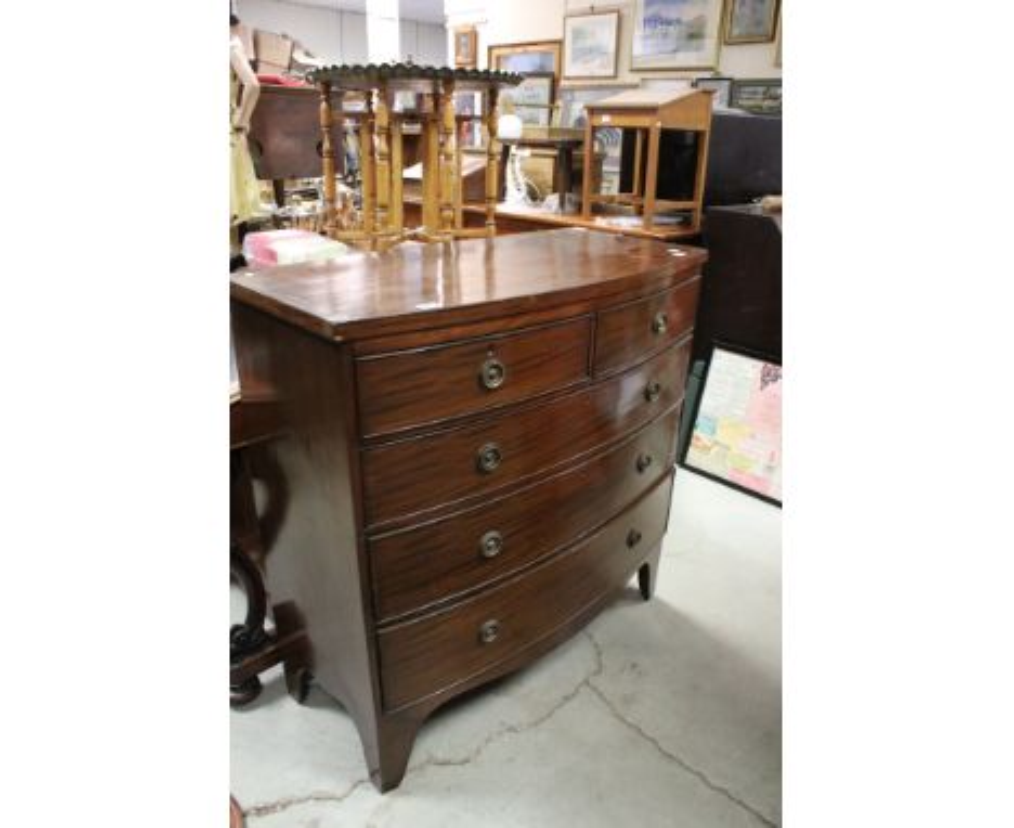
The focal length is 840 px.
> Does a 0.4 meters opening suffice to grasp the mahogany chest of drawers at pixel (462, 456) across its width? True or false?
False
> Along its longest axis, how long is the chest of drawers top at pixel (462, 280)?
About 0.91 meters
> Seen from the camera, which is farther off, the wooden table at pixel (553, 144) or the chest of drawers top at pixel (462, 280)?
The wooden table
